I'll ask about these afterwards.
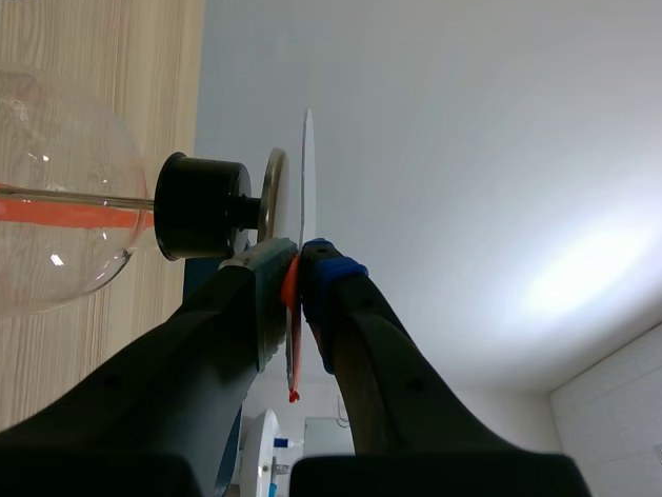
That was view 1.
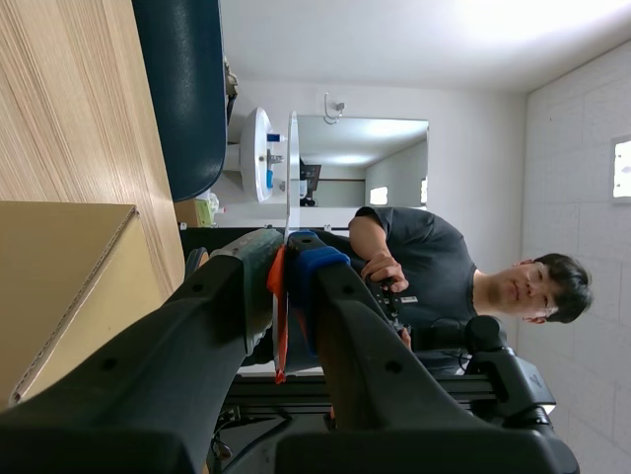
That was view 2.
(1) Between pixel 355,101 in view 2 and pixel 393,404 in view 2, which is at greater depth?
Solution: Pixel 355,101 in view 2
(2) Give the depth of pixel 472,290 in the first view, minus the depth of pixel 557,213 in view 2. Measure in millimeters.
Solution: -576 millimetres
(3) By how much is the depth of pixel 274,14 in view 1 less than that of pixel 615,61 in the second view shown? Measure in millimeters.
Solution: 1021 millimetres
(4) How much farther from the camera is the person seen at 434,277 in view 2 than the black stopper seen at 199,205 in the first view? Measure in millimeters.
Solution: 959 millimetres
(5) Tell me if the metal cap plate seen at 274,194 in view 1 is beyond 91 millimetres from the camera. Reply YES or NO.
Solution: YES
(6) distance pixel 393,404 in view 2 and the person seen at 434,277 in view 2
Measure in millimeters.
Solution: Approx. 1085 millimetres
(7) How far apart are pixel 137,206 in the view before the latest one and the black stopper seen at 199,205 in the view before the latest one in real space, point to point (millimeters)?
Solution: Approx. 21 millimetres
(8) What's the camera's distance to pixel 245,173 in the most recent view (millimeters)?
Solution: Approx. 2287 millimetres
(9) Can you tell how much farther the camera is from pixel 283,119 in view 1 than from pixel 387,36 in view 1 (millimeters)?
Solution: Approx. 183 millimetres
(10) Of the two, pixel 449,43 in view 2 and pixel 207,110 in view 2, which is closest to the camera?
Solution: Pixel 207,110 in view 2
